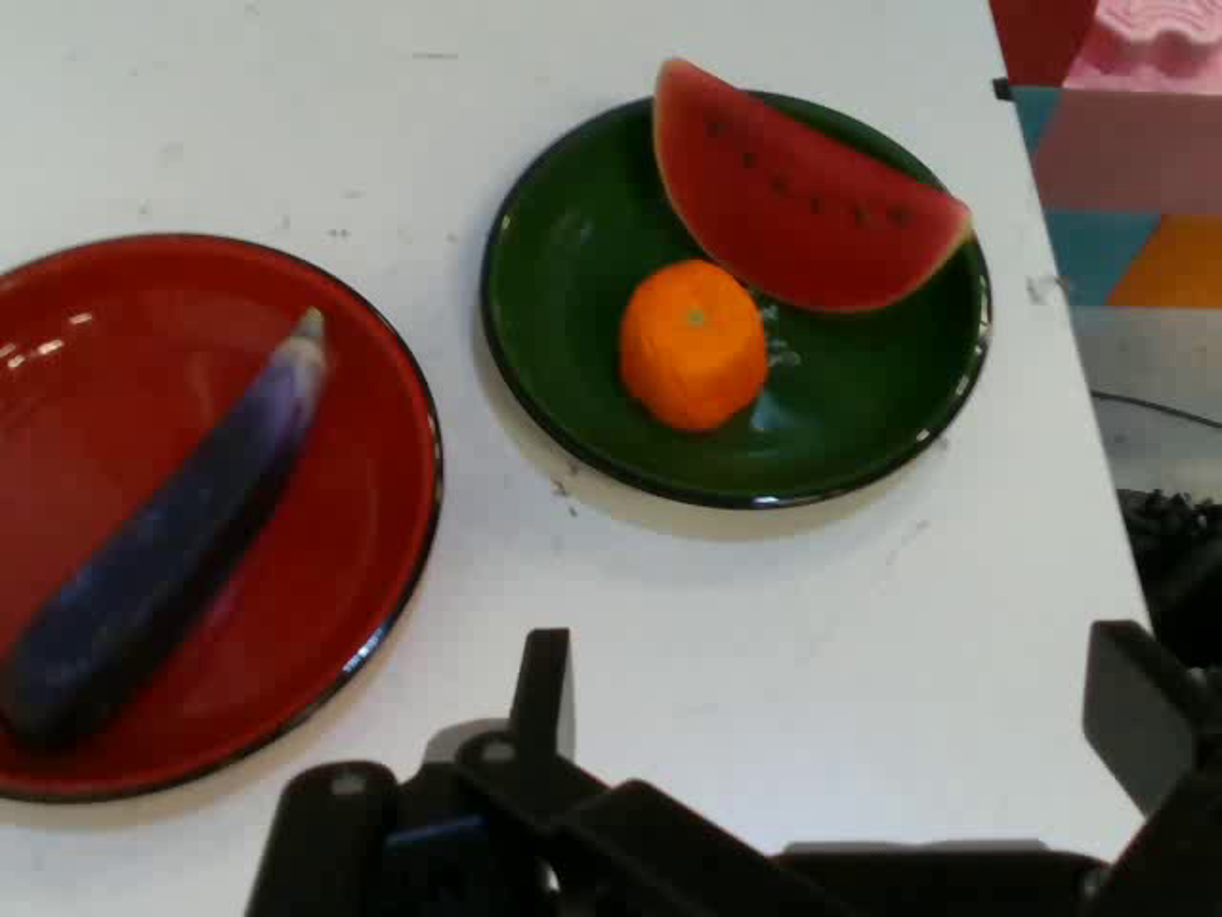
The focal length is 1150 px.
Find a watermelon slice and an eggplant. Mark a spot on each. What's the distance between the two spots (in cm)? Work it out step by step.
Watermelon slice: pixel (802, 182), depth ≈ 48.5 cm
Eggplant: pixel (174, 537), depth ≈ 43.8 cm
Gap across the image ≈ 28.5 cm
Depth gap = 48.5 − 43.8 = 4.7 cm
Straight-line distance = √(gap across the image² + depth gap²) = √(28.5² + 4.7²) = 28.9 cm
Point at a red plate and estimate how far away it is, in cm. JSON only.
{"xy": [365, 575], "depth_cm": 46.4}
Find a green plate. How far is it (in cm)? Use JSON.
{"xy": [556, 325], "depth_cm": 51.7}
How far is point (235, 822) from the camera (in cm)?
42.3
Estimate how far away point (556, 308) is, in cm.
52.2
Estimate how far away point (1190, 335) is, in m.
1.425
